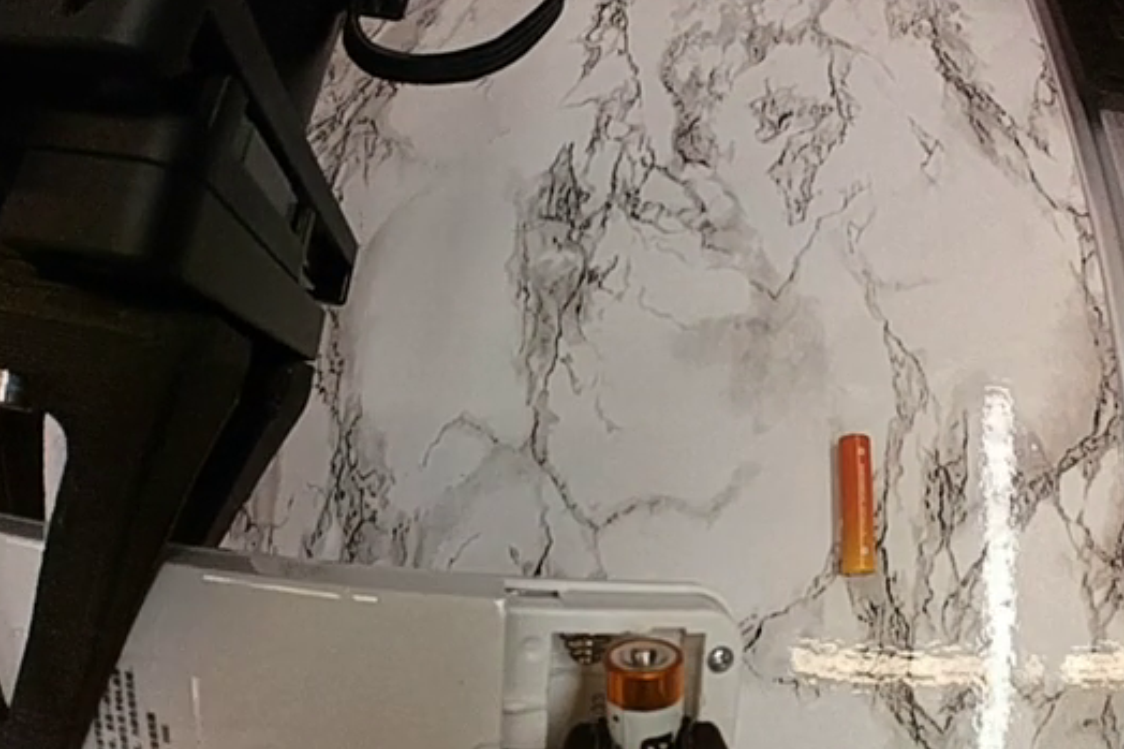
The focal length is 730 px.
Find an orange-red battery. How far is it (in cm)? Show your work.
Position in the image: (854, 447)
Edge pixels: (855, 434), (857, 574)
Size in pixels = √((857 - 855)² + (574 - 434)²) = 140 px
Real size ≈ 4.3 cm
Distance from the camera = focal length · real size / size in pixels = 730 · 4.3 / 140 = 22.4 cm
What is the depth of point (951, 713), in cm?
18.7
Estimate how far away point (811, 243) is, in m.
0.254
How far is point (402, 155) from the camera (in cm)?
30.7
